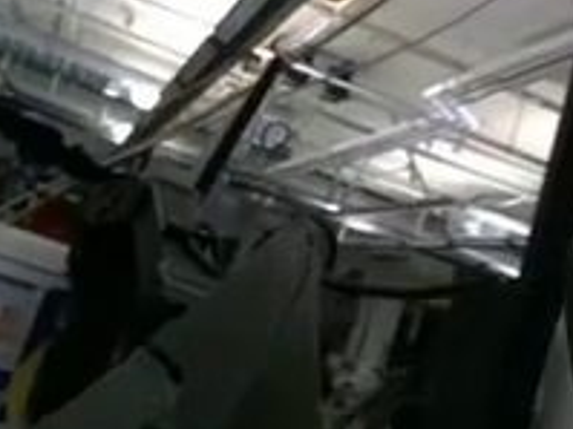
Compared with the point at x=21, y=289, the point at x=401, y=200 is farther from the lens by 13.1 feet.
The direct distance between the point at x=21, y=289 and the point at x=401, y=200 works out to 13.4 feet.
In this image, the depth of the point at x=352, y=139 is roughly 16.0 feet.
